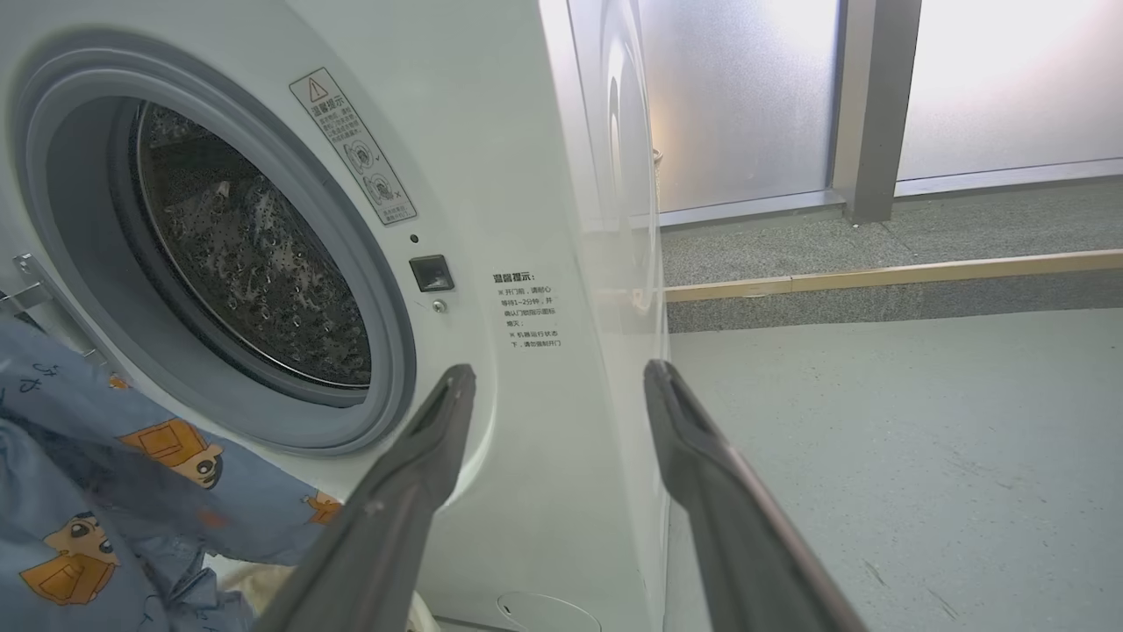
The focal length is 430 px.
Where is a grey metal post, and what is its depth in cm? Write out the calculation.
Position in the image: (867, 93)
Opposite edges: (839, 108), (905, 112)
Span in the image = √((905 - 839)² + (112 - 108)²) = 66 px
True span ≈ 13.3 cm
Distance from the camera = focal length · true span / span in the image = 430 · 13.3 / 66 = 86.7 cm
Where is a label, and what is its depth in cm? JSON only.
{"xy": [318, 93], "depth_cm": 21.7}
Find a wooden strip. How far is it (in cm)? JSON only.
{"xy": [750, 286], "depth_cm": 89.5}
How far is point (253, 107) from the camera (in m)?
0.231
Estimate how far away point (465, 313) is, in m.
0.271
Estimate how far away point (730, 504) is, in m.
0.070
